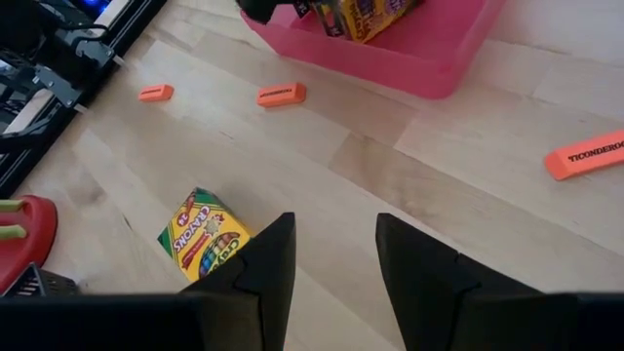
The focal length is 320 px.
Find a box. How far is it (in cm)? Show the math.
Location: (205, 235)
Endpoints: (172, 257), (228, 209)
Span in pixels = sqrt((228 - 172)^2 + (257 - 209)^2) = 74 px
Real span: about 7.6 cm
Depth = focal length * real span / span in pixels = 320 * 7.6 / 74 = 32.9 cm
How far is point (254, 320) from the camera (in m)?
0.055
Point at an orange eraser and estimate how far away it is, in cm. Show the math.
Location: (597, 152)
Endpoints: (582, 141), (591, 170)
Span in pixels = sqrt((591 - 582)^2 + (170 - 141)^2) = 30 px
Real span: about 2.2 cm
Depth = focal length * real span / span in pixels = 320 * 2.2 / 30 = 23.5 cm
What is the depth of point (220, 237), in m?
0.304
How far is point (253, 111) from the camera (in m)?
0.391
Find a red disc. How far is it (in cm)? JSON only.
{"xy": [26, 250], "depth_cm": 42.7}
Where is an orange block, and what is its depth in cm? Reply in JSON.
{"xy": [157, 93], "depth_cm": 46.9}
